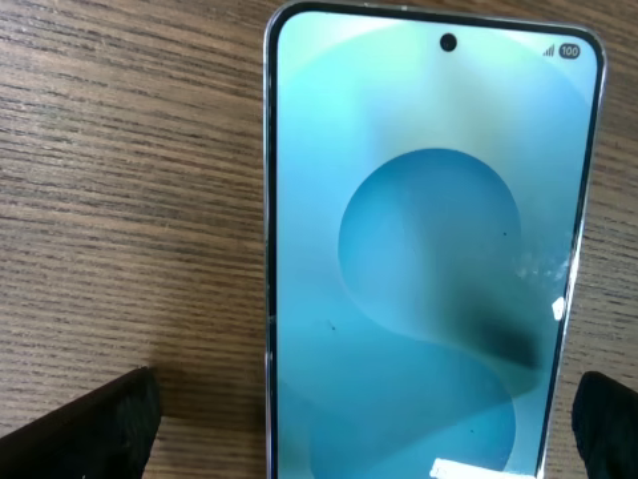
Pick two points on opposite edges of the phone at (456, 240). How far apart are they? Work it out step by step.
True span ≈ 7.1 cm
Endpoints: (267, 240), (580, 240)
Apparent span = 580 − 267 = 313 px
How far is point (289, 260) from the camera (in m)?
0.090
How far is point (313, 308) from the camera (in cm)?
9.3
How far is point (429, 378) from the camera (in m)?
0.101
